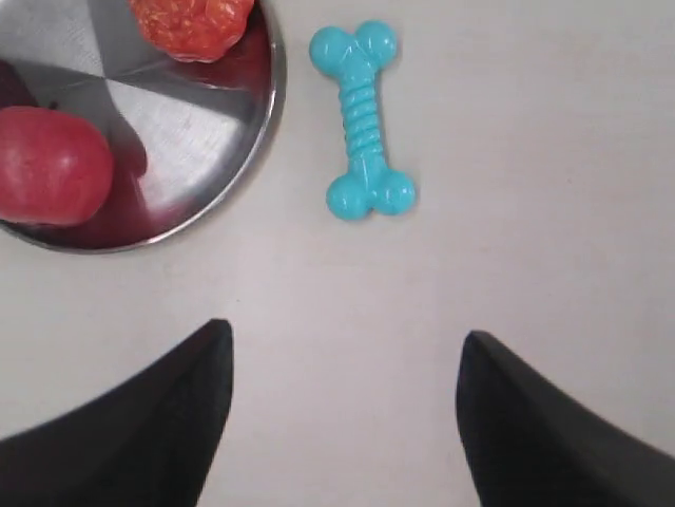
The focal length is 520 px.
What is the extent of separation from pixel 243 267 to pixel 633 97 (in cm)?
30.1

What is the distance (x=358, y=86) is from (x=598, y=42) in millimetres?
174

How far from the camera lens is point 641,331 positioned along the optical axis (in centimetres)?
35.2

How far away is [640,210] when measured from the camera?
0.360 m

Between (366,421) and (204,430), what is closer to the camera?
(204,430)

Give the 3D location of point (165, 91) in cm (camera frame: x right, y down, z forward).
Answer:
(-12.9, -10.6, 39.3)

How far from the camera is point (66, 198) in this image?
329 millimetres

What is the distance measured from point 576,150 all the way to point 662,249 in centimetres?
8.8

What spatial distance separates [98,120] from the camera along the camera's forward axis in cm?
39.6

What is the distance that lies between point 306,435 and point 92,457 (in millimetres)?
324

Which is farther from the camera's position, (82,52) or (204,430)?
(82,52)

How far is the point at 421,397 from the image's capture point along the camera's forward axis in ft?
1.181

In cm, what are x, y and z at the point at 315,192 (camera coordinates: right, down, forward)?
(-1.5, -2.9, 38.1)

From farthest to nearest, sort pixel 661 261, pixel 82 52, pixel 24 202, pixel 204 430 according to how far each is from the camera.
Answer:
pixel 82 52 > pixel 661 261 > pixel 24 202 > pixel 204 430

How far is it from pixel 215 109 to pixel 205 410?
0.322 meters

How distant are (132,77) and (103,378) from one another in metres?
0.224

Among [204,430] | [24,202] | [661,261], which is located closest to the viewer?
[204,430]

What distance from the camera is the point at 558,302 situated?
1.179 feet

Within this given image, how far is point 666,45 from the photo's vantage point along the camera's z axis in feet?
1.204

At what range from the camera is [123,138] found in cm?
39.3

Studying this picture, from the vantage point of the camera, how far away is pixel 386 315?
368 millimetres

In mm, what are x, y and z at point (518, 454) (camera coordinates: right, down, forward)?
(30, 37, 87)

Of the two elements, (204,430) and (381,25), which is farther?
(381,25)
